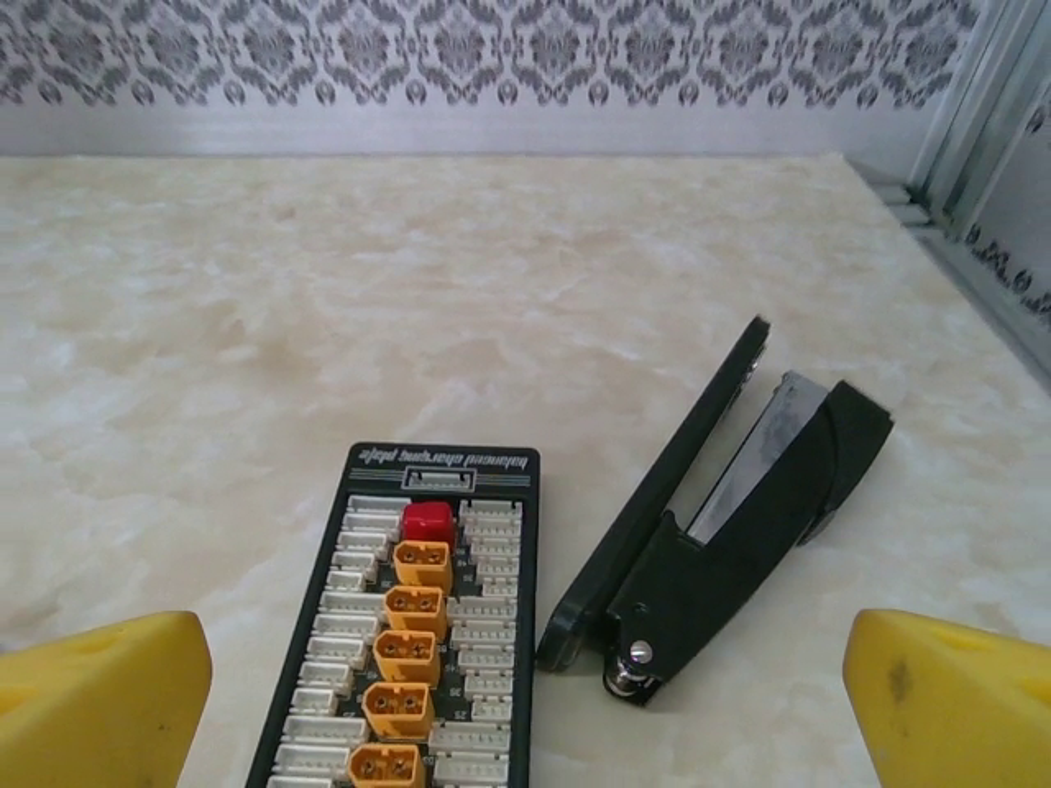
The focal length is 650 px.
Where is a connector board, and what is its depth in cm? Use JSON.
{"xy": [403, 641], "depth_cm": 16.8}
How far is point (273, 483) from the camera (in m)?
0.239
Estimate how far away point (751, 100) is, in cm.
42.9
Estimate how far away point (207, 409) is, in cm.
26.6
